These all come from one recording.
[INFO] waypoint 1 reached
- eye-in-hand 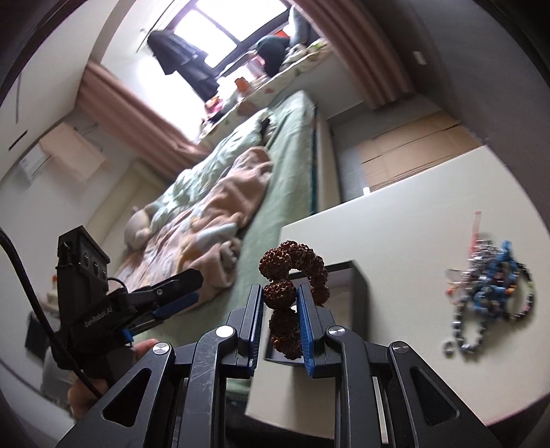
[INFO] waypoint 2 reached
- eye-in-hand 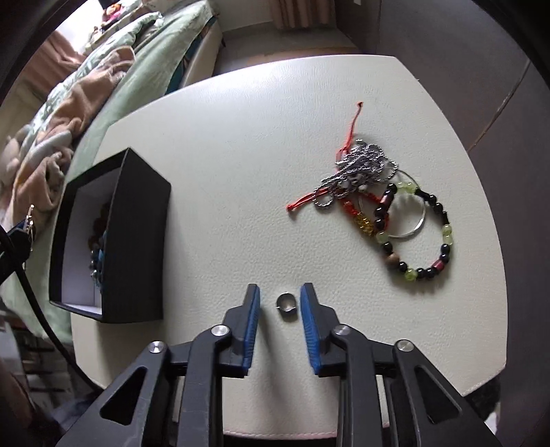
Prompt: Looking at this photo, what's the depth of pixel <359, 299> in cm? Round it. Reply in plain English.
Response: Roughly 12cm from the viewpoint.

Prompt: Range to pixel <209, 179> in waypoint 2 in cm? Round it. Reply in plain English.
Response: Its depth is about 16cm.

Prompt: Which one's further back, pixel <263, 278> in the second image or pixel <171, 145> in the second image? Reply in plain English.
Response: Pixel <171, 145> in the second image.

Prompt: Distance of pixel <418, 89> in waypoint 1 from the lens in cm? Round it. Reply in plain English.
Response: It's 103cm away.

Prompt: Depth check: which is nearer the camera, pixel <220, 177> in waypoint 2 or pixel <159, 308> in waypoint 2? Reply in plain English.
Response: Pixel <159, 308> in waypoint 2 is in front.

